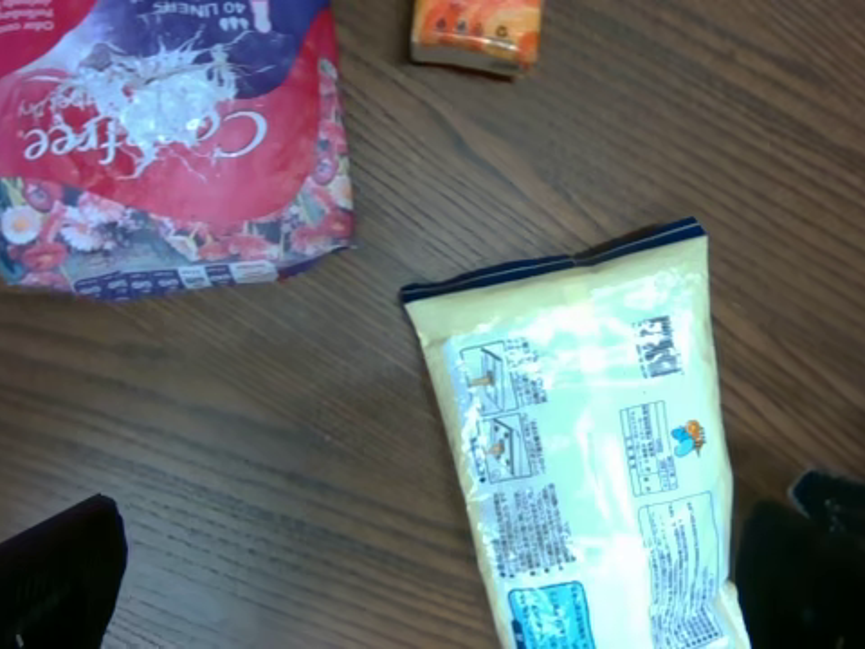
Prompt: Write the position of the packet relative to the camera as x, y, z, in centimeters, using the axes x right, y down, z forward.
Response: (7.8, 5.4, 25.5)

